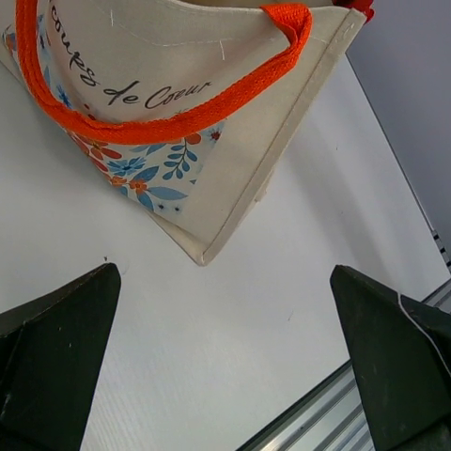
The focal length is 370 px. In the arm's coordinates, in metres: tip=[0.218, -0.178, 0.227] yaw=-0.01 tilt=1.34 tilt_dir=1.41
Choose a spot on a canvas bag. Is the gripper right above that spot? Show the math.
Canvas bag: at (184, 98)
Spot straight below the gripper: (93, 337)
Error right in the image ≈ -0.005 m, ignoring height (the point only appears right of the landing spot because of the viewpoint)
Error up in the image ≈ 0.131 m
Image right, in the arm's axes = (cos(yaw), sin(yaw)) = (cos(-0.01), sin(-0.01)) = (1.000, -0.010)
Image up, in the arm's axes = (-sin(yaw), cos(yaw)) = (0.010, 1.000)
Move = error right × image right + error up × image up = -0.005 × (1.000, -0.010) + 0.131 × (0.010, 1.000) = (-0.004, 0.131) m
Goal = tip + move = (0.218, -0.178) + (-0.004, 0.131) = (0.214, -0.047) m
Distance to move = √((-0.004)² + 0.131²) = 0.131 m
Lined up (within 0.02 m)? 0.131 ≥ 0.02, so no
